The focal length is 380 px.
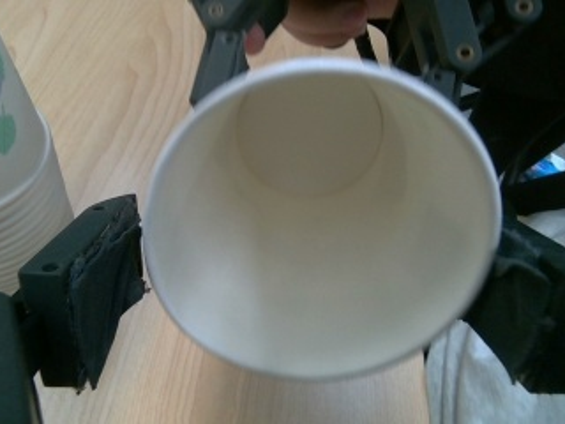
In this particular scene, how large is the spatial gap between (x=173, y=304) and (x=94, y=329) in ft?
0.08

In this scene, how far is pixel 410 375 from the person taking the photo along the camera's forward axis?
24.3cm

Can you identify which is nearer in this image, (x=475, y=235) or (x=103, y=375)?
(x=475, y=235)

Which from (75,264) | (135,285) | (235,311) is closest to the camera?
(75,264)

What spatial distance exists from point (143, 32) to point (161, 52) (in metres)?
0.03

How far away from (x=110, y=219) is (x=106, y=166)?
0.21 m

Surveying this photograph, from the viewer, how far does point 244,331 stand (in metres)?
0.11

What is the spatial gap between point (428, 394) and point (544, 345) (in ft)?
0.64

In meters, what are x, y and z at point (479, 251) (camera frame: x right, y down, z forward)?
(0.040, 0.008, 0.081)

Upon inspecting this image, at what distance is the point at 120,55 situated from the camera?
33.1 cm

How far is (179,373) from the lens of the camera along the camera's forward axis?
0.667 feet

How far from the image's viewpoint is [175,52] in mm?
353

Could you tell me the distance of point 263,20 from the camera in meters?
0.14

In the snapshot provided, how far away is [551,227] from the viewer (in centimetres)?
28.5

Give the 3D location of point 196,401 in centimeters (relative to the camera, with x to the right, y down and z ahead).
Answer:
(-4.5, 10.0, 19.9)

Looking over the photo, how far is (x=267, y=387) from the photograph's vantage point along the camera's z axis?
213 millimetres

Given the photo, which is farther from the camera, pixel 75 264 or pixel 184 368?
pixel 184 368

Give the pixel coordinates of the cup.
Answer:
(315, 232)
